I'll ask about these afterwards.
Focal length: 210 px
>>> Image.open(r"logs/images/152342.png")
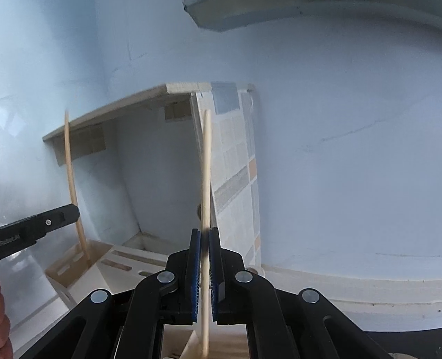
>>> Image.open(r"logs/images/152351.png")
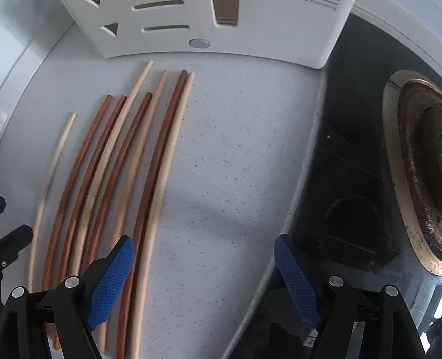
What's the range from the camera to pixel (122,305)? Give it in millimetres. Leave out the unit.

118

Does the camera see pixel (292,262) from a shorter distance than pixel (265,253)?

Yes

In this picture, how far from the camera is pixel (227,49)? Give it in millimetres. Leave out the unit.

147

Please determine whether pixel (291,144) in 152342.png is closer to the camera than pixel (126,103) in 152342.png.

No

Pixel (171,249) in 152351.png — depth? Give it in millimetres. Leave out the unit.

130

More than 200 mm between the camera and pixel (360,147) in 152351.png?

No

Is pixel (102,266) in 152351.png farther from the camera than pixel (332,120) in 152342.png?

No

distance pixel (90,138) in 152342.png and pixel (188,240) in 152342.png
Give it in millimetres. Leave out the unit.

264

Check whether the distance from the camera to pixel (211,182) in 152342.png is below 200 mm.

Yes

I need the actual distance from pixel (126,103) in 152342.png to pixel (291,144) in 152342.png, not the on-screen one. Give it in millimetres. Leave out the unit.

179

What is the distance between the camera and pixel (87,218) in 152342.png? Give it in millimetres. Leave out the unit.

335

